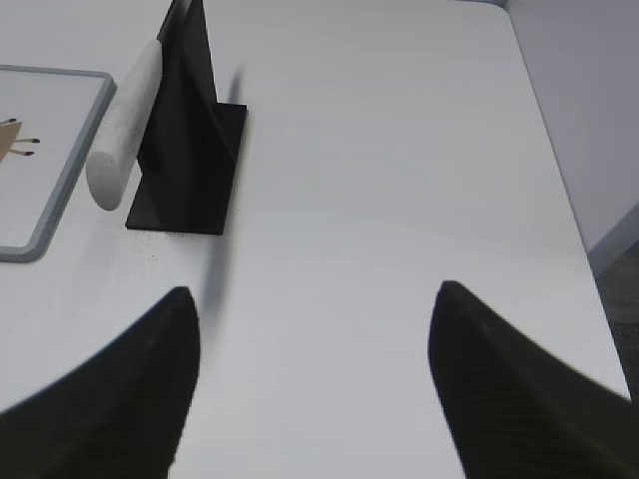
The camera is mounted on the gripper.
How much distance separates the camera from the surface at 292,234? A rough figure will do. ~41 cm
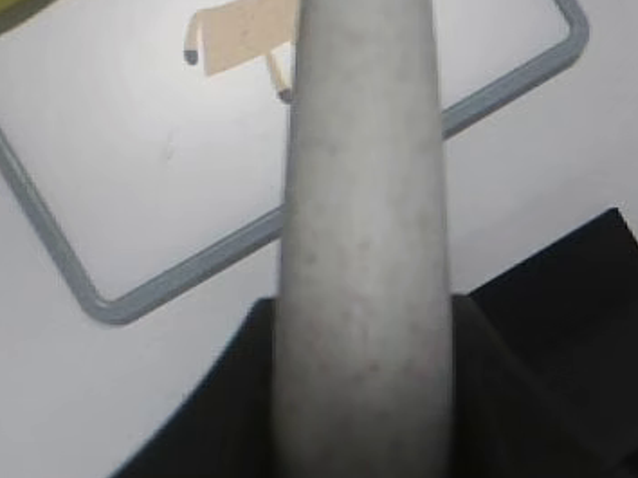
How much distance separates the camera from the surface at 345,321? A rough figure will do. ~9 cm
